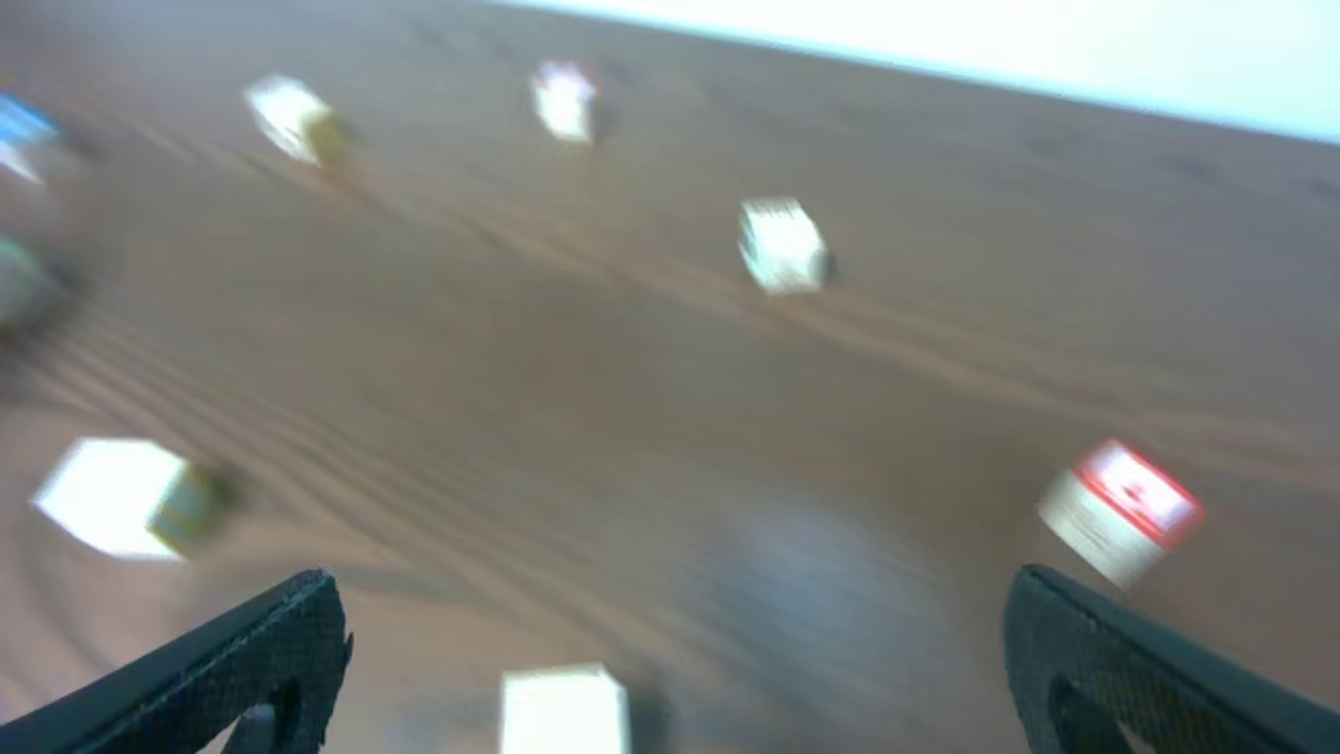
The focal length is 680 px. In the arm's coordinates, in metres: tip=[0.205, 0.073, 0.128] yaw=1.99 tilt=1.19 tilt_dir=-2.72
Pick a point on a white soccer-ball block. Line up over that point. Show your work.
White soccer-ball block: at (128, 495)
Where the gripper would land: below the picture
Gap right in the picture ≈ -0.193 m
Gap up in the picture ≈ 0.093 m
Picture right, in the arm's axes = (cos(yaw), sin(yaw)) = (cos(1.99), sin(1.99)) = (-0.407, 0.913)
Picture up, in the arm's axes = (-sin(yaw), cos(yaw)) = (-0.913, -0.407)
Move = gap right * picture right + gap up * picture up = -0.193 * (-0.407, 0.913) + 0.093 * (-0.913, -0.407) = (-0.006, -0.214) m
Target = tip + move = (0.205, 0.073) + (-0.006, -0.214) = (0.199, -0.141) m
Distance to move = sqrt((-0.006)^2 + (-0.214)^2) = 0.214 m
Lined up before the move (within 0.02 m)? 0.214 >= 0.02, so no
